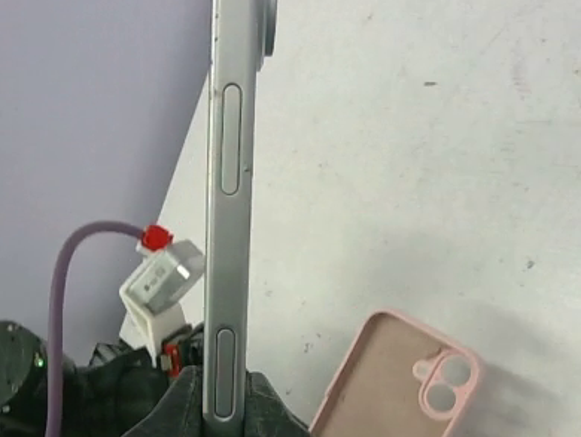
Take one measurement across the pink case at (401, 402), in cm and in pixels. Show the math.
Physical size ~ 7.3 cm
Opposite edges: (340, 368), (451, 431)
Size in pixels = sqrt((451 - 340)**2 + (431 - 368)**2) = 128 px
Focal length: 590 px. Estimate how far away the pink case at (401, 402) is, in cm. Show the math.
Distance = focal length * physical size / size in pixels = 590 * 7.3 / 128 = 33.6 cm
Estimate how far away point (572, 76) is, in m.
0.372
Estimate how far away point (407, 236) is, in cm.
45.0
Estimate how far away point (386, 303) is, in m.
0.451
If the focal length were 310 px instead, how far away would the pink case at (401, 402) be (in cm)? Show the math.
Distance = focal length * physical size / size in pixels = 310 * 7.3 / 128 = 17.7 cm
